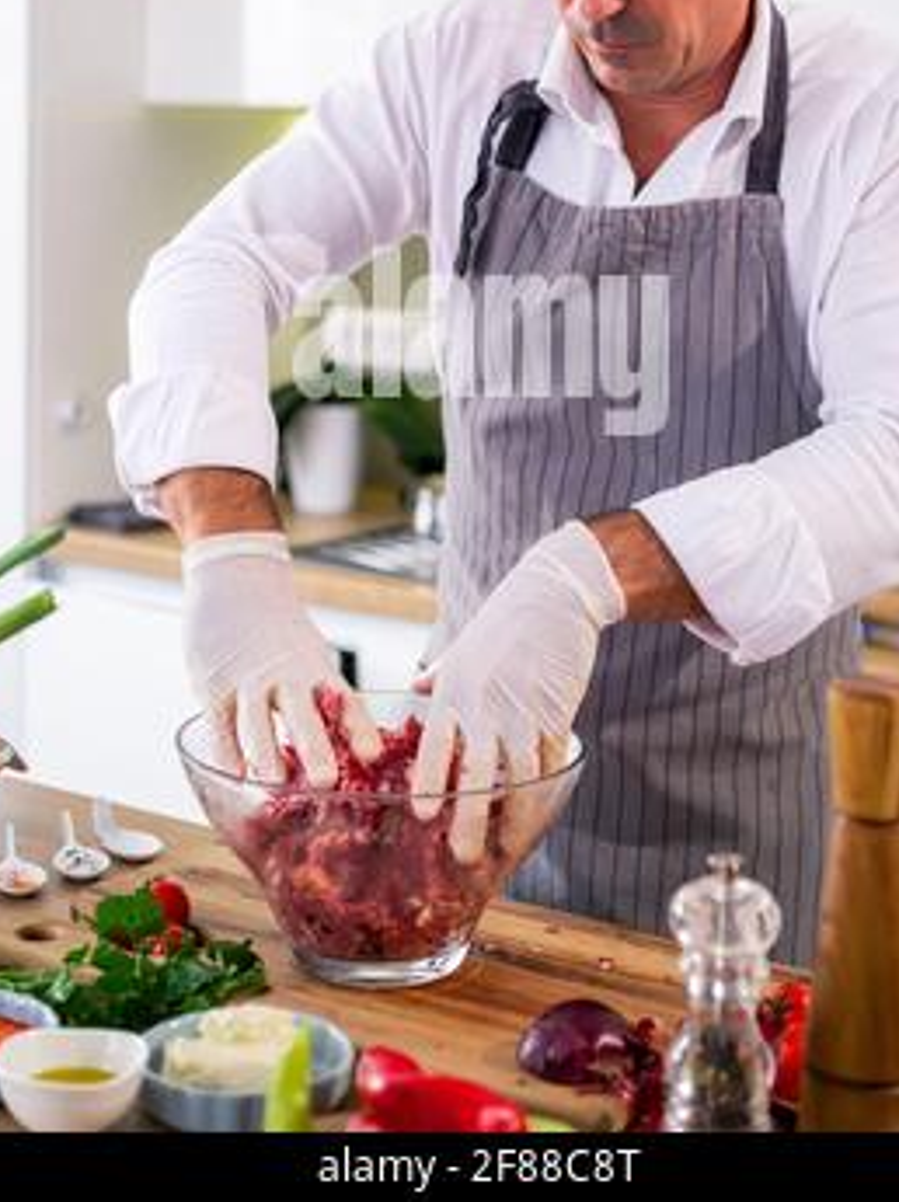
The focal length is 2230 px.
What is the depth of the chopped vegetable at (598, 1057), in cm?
128.3
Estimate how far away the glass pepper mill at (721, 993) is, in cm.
109.1
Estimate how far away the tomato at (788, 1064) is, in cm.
124.2
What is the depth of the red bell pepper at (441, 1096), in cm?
112.5
